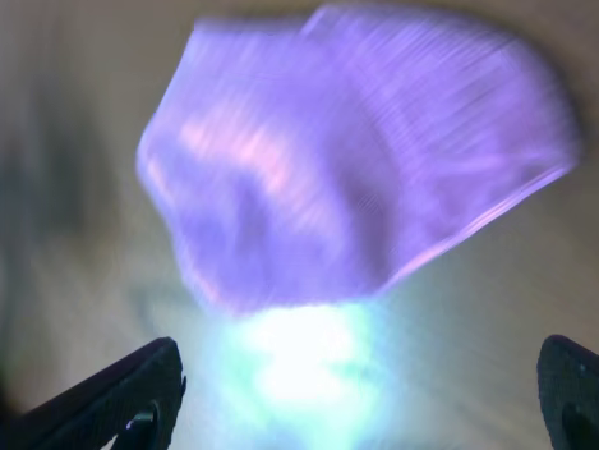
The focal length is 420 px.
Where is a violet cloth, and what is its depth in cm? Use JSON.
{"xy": [359, 128], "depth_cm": 23.5}
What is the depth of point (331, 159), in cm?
24.2
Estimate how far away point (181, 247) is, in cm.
28.1
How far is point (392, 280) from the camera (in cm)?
23.5
